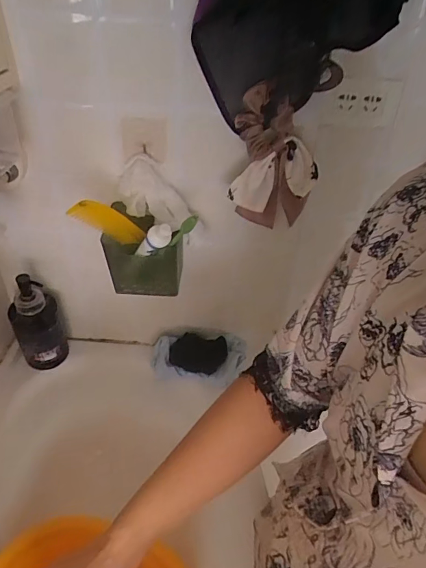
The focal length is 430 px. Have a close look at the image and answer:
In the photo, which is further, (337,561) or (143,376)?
(143,376)

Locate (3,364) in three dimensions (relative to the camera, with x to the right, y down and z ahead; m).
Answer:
(-0.374, 0.143, 0.763)

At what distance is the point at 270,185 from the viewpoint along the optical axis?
21.85 inches

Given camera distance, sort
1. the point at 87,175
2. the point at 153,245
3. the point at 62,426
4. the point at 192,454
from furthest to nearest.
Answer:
1. the point at 62,426
2. the point at 87,175
3. the point at 153,245
4. the point at 192,454

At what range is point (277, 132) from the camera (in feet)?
1.715

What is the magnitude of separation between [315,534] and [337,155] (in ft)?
1.841

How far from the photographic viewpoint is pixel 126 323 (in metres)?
0.811

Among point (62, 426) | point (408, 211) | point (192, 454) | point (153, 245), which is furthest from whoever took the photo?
point (62, 426)

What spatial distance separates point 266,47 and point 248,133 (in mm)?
102

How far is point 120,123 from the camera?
0.588m

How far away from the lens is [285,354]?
39.3 centimetres

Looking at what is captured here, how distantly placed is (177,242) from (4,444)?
438mm

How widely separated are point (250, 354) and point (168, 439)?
0.685 feet

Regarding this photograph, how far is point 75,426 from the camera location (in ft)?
2.423

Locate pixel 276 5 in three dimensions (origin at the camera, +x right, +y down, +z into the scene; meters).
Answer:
(0.071, -0.311, 0.479)

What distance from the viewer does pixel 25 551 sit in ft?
1.830

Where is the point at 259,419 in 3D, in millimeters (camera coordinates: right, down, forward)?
(47, 137, 434)

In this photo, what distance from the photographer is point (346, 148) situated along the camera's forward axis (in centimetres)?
69.9

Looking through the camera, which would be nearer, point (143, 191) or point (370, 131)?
point (143, 191)

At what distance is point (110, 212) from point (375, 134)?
0.433 meters

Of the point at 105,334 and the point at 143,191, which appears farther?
the point at 105,334

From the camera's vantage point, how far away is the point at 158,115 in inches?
22.63

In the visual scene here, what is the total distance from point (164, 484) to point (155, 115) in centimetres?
45.3
